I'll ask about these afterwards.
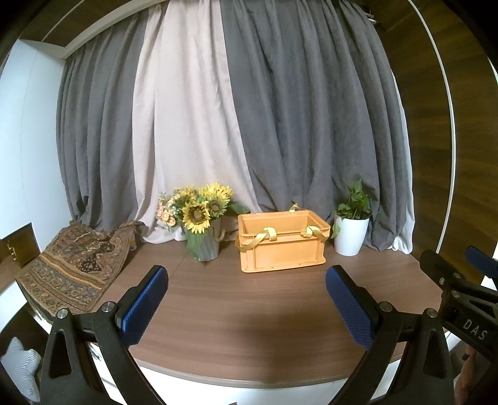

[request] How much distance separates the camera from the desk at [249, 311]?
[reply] 43.5 cm
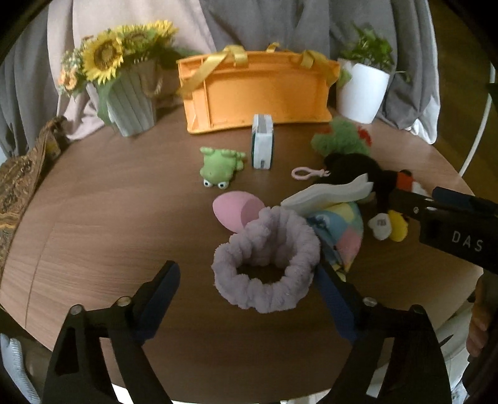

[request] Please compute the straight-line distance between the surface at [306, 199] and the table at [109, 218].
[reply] 22.7 cm
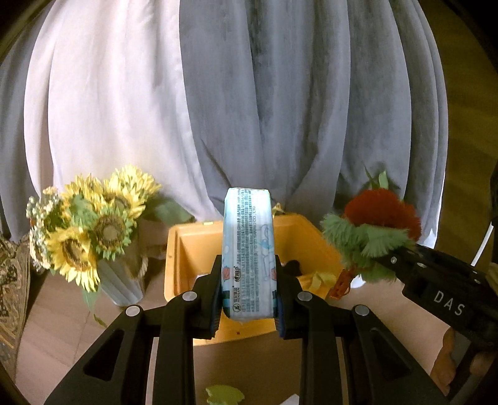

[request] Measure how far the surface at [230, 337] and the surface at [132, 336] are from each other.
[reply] 28.9 cm
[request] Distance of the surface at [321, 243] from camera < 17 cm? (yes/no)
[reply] no
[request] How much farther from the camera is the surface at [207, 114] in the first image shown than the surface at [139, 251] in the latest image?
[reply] 33.4 cm
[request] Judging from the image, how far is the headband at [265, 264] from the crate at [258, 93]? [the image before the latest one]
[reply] 27.7 cm
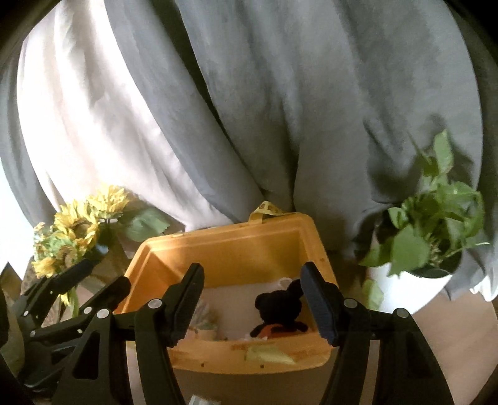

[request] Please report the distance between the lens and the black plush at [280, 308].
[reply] 25.0 cm
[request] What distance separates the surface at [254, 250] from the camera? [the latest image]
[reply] 29.8 cm
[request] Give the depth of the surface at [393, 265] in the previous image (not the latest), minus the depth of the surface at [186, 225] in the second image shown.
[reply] -9.3 cm
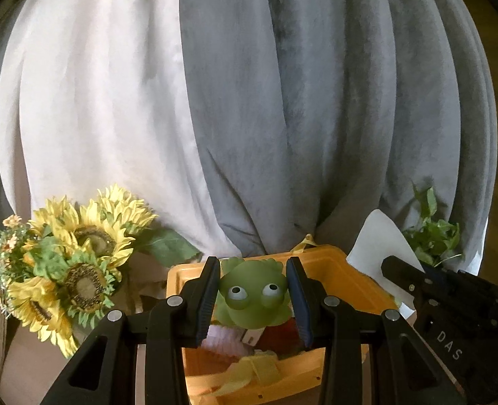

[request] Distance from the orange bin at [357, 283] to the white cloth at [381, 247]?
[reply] 17.2 cm
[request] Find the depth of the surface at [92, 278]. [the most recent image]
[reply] 14.6 cm
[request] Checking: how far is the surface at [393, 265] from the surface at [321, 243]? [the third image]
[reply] 25.0 cm
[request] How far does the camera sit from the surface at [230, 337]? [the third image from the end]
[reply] 27.9 cm
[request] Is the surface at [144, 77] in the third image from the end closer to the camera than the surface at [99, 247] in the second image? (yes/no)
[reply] no
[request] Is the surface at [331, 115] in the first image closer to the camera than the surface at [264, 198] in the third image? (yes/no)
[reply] no
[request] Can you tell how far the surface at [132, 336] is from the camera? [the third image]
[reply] 4.9 cm
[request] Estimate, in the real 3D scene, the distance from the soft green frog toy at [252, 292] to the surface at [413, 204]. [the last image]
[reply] 43.6 cm
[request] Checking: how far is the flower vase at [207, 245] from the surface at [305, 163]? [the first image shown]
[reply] 49.2 cm
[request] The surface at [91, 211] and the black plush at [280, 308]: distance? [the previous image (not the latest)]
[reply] 34.4 cm
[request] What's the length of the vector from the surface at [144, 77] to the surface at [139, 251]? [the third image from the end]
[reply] 32.1 cm
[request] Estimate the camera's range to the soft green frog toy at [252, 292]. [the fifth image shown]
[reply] 10.2 cm
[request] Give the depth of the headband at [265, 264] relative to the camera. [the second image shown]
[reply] 14.3 cm
